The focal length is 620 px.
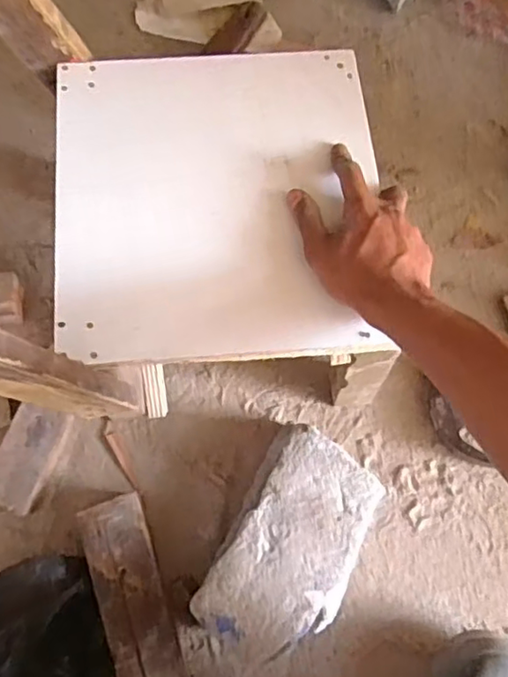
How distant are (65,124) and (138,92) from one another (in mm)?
73

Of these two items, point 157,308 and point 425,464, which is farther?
point 425,464

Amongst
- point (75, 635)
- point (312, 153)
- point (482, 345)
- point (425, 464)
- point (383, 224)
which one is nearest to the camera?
point (482, 345)

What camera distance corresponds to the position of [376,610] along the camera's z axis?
0.614 metres

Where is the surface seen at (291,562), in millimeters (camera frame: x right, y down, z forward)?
(34, 203, 562)

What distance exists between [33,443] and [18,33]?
38.5cm

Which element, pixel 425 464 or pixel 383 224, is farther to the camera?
pixel 425 464

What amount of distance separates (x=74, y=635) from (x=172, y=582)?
0.336 feet

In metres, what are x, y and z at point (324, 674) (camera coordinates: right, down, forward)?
(0.067, 0.321, 0.595)

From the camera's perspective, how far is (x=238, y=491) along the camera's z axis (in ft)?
2.116

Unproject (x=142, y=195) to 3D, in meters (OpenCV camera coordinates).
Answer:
(-0.096, -0.123, 0.524)

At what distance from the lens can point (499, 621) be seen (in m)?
0.616

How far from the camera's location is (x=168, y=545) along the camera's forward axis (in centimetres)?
63.4

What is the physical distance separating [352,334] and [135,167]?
23.7 centimetres

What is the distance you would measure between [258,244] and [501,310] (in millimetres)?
354

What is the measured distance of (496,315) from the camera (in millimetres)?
723

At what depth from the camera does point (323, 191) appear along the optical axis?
1.720ft

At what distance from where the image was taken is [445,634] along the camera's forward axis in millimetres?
605

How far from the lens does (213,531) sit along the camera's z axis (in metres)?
0.633

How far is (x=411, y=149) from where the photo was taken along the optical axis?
80.5cm

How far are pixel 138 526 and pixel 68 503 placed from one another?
9.3 cm

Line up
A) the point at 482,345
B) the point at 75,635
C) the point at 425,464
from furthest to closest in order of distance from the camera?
1. the point at 425,464
2. the point at 75,635
3. the point at 482,345

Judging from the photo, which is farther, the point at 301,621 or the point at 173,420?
the point at 173,420
